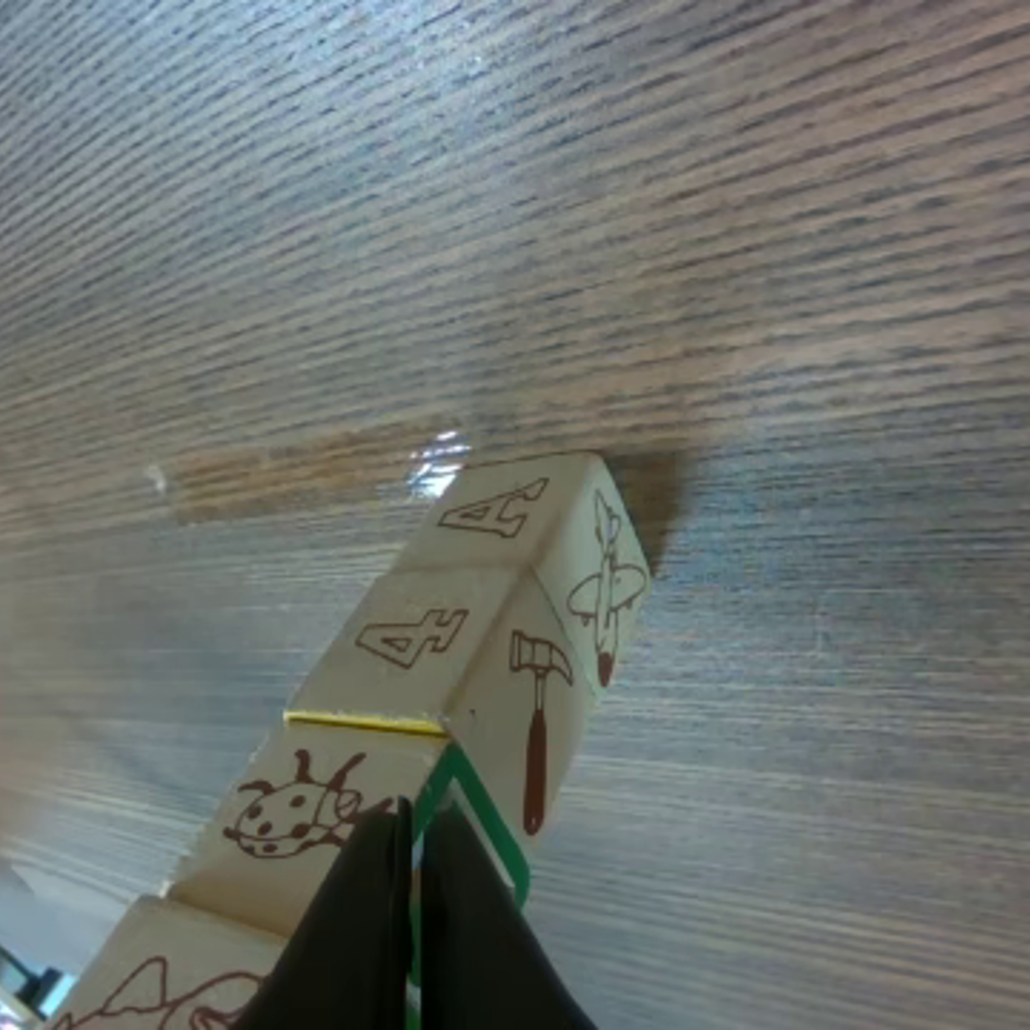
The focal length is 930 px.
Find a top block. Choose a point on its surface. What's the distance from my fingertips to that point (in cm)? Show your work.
Where the fingertips would meet: pixel (412, 853), depth: about 9.5 cm
Top block: pixel (527, 513), depth: about 14.7 cm
Ahead = object depth - fingertip depth = 14.7 - 9.5 = 5.2 cm
Right of the fingertips: about 1.8 cm
Down from the fingertips: about -3.5 cm
Straight-line distance = sqrt(ahead^2 + right^2 + down^2) = sqrt(5.2^2 + 1.8^2 + (-3.5)^2) = 6.5 cm
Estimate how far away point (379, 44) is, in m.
0.127
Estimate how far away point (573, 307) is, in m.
0.140
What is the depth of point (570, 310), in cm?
14.1
